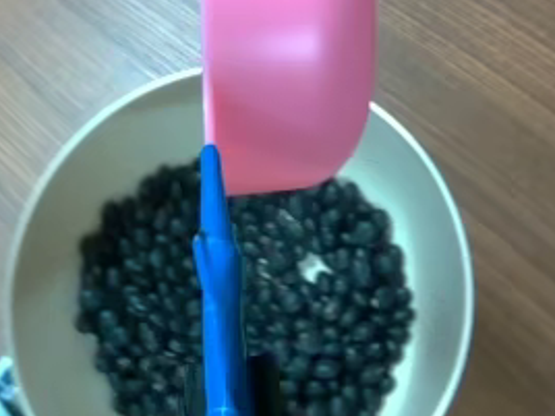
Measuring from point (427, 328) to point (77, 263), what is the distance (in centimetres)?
14.5

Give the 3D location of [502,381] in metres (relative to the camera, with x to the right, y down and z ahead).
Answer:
(0.099, 0.077, 0.305)

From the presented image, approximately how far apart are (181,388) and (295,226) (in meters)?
0.082

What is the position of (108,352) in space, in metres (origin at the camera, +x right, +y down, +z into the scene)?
(-0.070, 0.060, 0.275)

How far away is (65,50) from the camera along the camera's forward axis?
39.7 centimetres

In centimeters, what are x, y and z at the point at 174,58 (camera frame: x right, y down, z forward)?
(-5.9, -8.5, 38.0)

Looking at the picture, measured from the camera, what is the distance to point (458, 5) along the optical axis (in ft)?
1.166

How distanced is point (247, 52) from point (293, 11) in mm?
11

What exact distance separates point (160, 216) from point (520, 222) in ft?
0.549

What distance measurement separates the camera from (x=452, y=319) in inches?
9.05

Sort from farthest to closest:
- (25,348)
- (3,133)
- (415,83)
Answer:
(3,133)
(415,83)
(25,348)

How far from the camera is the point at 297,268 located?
28.6 cm

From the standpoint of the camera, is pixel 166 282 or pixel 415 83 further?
pixel 415 83

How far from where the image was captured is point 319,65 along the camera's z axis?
127mm

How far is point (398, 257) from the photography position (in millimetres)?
276

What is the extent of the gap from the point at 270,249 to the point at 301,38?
6.67 inches

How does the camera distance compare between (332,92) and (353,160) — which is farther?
(353,160)

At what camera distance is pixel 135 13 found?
1.293 ft

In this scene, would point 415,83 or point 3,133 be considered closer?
point 415,83

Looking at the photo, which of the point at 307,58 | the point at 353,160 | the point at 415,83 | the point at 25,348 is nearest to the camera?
the point at 307,58

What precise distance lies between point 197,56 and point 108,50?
5.6cm

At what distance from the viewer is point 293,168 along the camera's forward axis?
0.138 metres

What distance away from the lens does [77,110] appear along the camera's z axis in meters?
0.384
